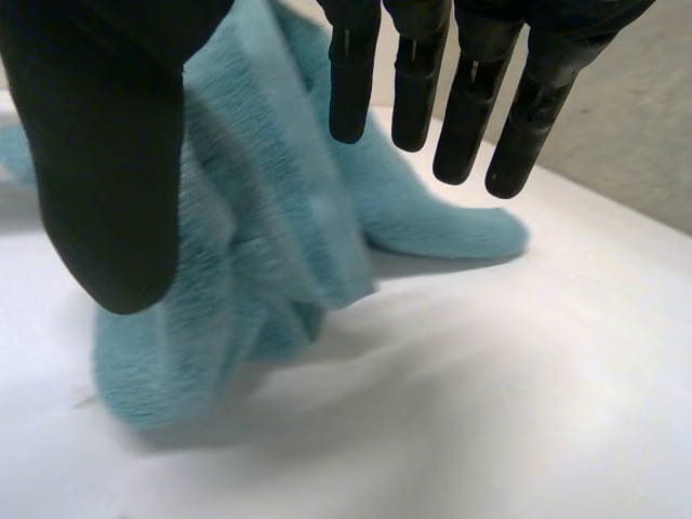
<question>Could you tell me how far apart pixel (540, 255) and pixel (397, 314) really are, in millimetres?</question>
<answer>200 millimeters</answer>
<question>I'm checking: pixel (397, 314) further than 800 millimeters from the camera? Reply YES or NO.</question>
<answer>NO</answer>
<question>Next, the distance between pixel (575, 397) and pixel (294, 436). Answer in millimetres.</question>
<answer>179 millimeters</answer>
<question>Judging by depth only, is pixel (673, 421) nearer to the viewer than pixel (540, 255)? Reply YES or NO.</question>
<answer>YES</answer>
